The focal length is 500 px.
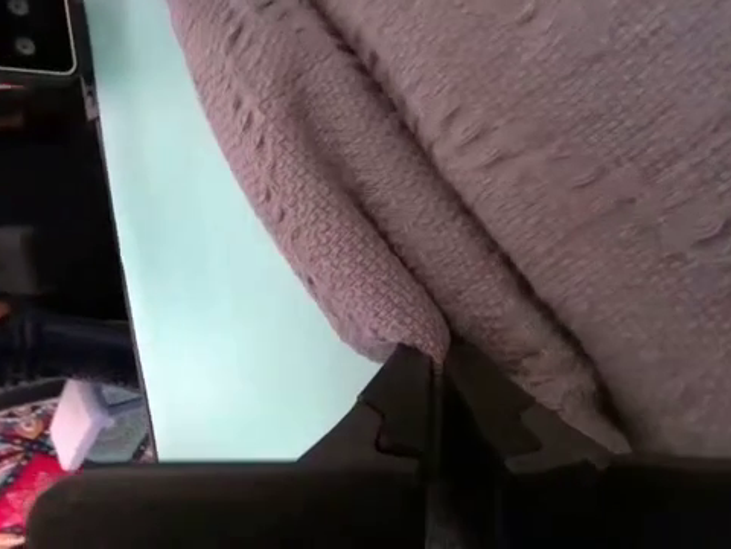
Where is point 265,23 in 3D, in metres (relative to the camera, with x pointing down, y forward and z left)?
(-0.062, 0.122, 0.025)

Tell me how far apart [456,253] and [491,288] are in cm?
1.1

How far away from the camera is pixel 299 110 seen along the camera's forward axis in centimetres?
11.8

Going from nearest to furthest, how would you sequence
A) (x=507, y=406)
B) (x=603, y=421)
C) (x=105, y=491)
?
(x=105, y=491), (x=507, y=406), (x=603, y=421)

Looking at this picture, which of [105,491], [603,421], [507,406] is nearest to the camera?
[105,491]

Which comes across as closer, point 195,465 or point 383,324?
point 195,465

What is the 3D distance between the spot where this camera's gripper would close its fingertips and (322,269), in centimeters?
3.0

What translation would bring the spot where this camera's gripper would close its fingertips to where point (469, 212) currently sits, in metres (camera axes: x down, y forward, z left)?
(-0.033, 0.001, -0.010)

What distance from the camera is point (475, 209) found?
0.108m

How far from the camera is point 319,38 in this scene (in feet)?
0.395

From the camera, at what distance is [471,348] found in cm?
10.0

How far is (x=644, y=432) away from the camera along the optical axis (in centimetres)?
9.6

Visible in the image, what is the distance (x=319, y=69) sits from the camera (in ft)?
0.391

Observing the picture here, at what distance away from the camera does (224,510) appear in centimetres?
3.5

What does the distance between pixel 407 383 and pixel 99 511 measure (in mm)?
52

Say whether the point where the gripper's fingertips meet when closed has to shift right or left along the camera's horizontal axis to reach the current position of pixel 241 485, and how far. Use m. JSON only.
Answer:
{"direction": "left", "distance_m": 0.022}

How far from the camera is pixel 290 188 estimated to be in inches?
4.58

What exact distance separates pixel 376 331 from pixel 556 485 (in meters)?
0.058

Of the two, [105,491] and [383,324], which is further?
[383,324]

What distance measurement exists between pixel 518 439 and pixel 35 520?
0.169ft

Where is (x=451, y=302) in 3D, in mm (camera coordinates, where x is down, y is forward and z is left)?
(6, 107, -19)

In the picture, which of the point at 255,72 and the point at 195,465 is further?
the point at 255,72

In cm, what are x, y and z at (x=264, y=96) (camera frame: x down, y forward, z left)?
(-4.3, 12.0, 2.4)

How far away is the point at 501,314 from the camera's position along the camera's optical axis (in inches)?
4.08

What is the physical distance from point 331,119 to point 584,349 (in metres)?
0.077
